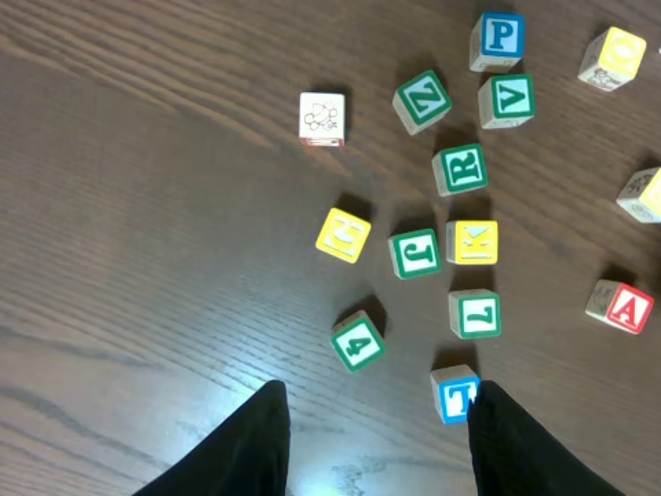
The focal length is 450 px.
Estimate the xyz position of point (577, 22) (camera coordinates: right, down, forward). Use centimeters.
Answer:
(19.1, -17.4, 32.6)

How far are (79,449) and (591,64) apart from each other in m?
0.473

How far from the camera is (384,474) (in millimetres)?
341

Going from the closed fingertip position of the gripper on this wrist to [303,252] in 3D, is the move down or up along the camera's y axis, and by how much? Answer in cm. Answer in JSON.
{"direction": "up", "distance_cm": 3.0}

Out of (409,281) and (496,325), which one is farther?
(409,281)

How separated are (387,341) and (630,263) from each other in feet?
0.660

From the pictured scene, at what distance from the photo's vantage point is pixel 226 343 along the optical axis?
0.342 meters

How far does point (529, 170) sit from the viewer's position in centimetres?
33.0

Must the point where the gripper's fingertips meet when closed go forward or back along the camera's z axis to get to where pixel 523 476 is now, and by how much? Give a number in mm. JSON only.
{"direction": "back", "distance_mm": 34}

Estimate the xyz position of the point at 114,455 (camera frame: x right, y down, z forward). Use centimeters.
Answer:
(-15.9, 15.4, 34.8)

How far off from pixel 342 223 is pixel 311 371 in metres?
0.117

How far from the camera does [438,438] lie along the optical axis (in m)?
0.339

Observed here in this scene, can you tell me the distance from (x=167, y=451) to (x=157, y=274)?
132 mm

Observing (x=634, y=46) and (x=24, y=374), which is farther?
(x=24, y=374)

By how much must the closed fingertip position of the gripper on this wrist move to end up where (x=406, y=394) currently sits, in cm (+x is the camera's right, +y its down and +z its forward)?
(5.0, 7.9, 24.4)

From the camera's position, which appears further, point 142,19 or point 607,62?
point 142,19

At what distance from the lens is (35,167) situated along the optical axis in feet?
1.126

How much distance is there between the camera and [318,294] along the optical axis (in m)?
0.339

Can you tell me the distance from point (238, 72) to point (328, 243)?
145 millimetres

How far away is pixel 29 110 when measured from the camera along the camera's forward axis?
1.122ft

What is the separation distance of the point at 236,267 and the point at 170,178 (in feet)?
0.265

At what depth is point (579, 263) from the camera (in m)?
0.331

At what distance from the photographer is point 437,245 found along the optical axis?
304 mm

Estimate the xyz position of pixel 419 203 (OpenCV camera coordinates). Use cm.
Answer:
(6.8, -3.4, 33.4)

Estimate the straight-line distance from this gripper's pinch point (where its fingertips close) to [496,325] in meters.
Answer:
0.237
